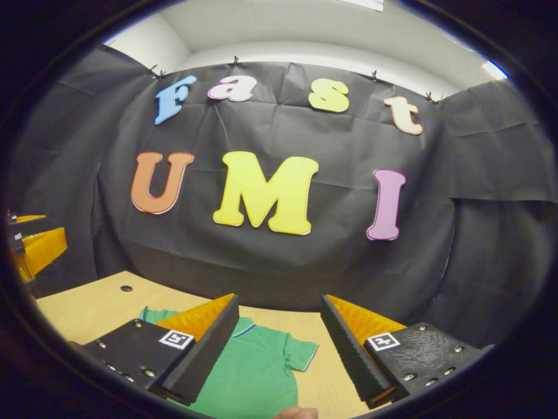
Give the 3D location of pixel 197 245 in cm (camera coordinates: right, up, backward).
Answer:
(-30.5, -14.9, -63.5)

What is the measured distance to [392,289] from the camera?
62.9cm

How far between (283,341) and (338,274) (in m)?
0.34

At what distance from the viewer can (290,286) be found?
2.086 feet

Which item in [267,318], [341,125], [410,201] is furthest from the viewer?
[341,125]

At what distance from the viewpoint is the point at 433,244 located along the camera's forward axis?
2.011ft

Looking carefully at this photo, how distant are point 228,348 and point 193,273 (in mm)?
370

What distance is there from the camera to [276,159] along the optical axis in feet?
2.21

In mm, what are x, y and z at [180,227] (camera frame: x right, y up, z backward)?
(-377, -74, -637)

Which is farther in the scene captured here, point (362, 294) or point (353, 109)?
point (353, 109)

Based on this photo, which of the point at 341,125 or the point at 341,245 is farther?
the point at 341,125

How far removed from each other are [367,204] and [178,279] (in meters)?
0.81

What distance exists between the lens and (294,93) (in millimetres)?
720

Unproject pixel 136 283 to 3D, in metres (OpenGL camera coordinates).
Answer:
(-0.603, -0.345, -0.544)

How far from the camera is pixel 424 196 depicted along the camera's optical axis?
25.02 inches

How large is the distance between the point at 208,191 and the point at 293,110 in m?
0.54

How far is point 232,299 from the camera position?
0.13m

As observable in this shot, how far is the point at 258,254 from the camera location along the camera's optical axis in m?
0.63

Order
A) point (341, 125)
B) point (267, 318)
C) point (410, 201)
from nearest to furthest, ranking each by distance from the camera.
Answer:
1. point (267, 318)
2. point (410, 201)
3. point (341, 125)

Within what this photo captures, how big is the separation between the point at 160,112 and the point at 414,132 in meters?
1.29

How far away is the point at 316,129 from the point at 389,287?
0.82m

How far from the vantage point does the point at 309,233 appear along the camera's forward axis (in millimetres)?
643

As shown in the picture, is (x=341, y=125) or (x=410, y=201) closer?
(x=410, y=201)
